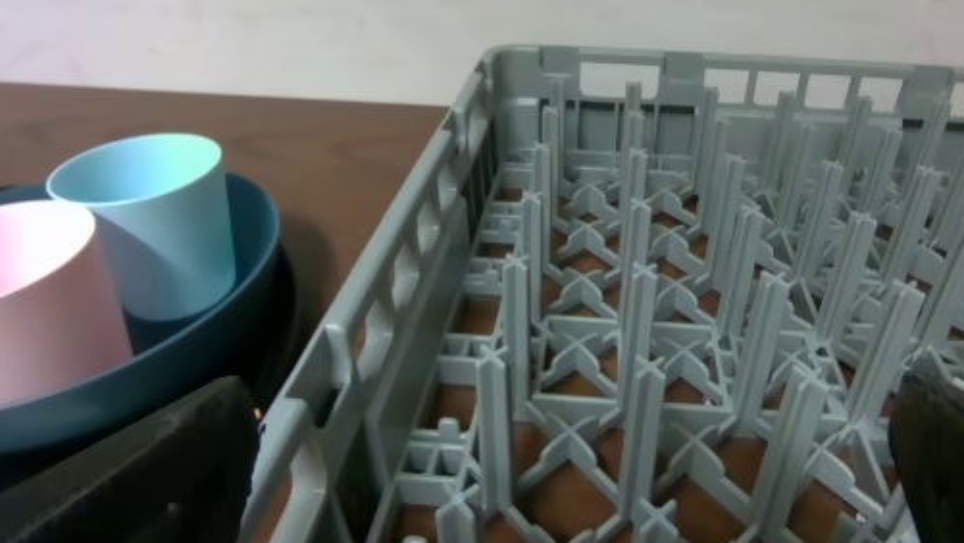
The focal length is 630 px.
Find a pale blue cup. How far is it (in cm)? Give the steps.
Location: (158, 166)
Edges: (129, 140), (158, 318)
Span in pixels = √((158 - 129)² + (318 - 140)²) = 180 px
Physical span ≈ 9.9 cm
Depth = focal length · physical span / span in pixels = 630 · 9.9 / 180 = 34.6 cm
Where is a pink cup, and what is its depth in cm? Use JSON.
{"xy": [47, 337], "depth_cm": 24.3}
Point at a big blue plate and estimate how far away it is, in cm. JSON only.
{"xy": [183, 345], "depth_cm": 27.2}
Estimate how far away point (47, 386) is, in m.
0.248
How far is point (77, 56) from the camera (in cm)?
62.5
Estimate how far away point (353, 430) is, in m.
0.216
